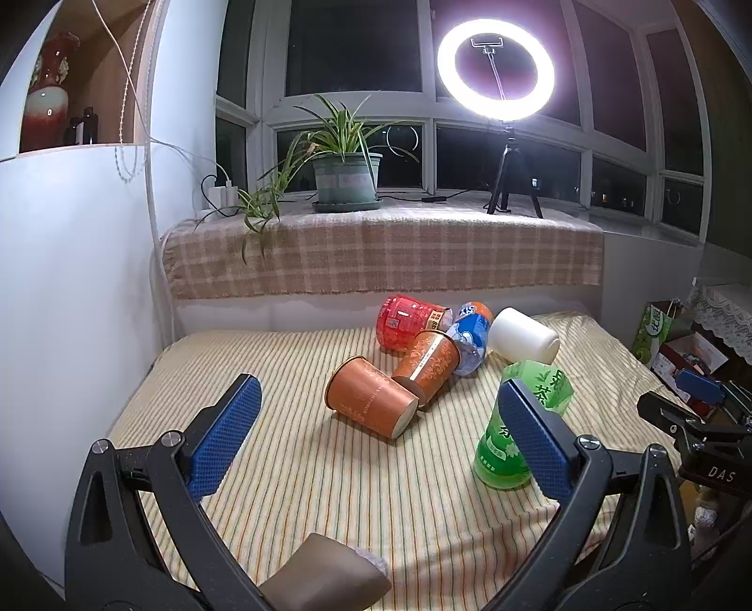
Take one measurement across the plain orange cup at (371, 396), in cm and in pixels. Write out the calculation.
Physical size ≈ 5.8 cm
Edges: (358, 422), (384, 373)
Size in the image = √((384 - 358)² + (422 - 373)²) = 55 px
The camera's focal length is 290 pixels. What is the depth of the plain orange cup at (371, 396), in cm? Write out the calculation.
Distance = focal length × physical size / size in the image = 290 × 5.8 / 55 = 30.6 cm
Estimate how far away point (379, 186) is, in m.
1.193
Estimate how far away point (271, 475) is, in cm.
23.6
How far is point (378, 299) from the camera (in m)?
0.518
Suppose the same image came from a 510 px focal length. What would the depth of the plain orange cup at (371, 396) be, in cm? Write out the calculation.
Distance = focal length × physical size / size in the image = 510 × 5.8 / 55 = 53.8 cm
